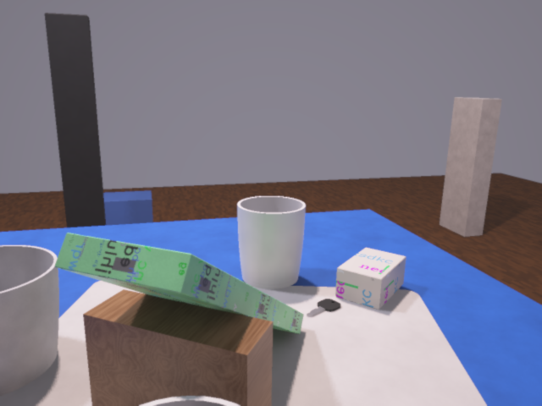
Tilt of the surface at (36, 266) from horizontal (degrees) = 87
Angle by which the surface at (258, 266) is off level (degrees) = 85
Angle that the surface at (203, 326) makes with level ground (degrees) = 0
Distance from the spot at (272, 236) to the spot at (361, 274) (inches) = 4.4
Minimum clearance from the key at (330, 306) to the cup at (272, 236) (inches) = 2.1
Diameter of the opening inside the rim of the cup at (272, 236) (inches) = 3.1
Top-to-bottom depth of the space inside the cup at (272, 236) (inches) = 3.6
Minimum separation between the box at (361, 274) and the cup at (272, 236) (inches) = 2.1
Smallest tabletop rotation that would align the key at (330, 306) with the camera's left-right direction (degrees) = 42
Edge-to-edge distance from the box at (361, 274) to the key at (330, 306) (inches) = 0.5
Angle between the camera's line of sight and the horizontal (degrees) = 15
